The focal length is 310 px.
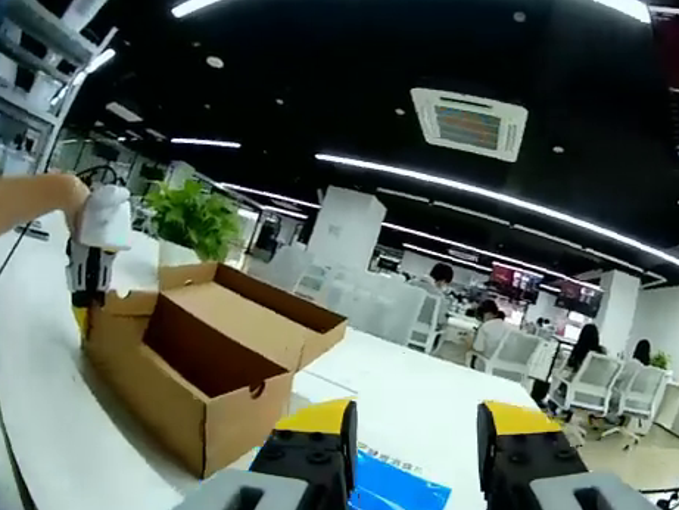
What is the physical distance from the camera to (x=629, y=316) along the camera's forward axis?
3.454 meters

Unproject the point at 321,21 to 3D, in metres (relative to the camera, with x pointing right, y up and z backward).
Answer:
(-0.258, 1.870, -1.998)

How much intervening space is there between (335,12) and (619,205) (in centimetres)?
358.7

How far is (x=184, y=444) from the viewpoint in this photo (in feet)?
0.730

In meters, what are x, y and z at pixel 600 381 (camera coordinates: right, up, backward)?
(2.196, -1.123, -1.820)

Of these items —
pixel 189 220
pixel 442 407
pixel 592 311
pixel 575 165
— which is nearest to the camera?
pixel 442 407

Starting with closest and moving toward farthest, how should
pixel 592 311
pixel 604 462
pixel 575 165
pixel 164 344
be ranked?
pixel 164 344 → pixel 604 462 → pixel 575 165 → pixel 592 311

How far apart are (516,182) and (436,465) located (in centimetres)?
362.5

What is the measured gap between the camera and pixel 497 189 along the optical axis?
11.644ft

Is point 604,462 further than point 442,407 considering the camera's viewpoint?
Yes

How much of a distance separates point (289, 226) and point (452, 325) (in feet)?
10.244

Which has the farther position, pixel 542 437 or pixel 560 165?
pixel 560 165

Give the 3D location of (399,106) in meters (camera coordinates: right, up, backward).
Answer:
(0.539, 1.472, -2.792)

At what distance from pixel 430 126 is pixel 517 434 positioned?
297.1 cm

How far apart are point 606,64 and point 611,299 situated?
4188 millimetres

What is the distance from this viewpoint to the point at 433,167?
12.161ft

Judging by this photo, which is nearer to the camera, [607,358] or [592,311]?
[607,358]

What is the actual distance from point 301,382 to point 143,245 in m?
1.306

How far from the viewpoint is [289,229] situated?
16.553ft

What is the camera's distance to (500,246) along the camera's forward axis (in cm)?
397.0

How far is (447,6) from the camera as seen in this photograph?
147.8 centimetres

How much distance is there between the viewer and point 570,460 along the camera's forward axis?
0.051m

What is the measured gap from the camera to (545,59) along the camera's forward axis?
1481mm
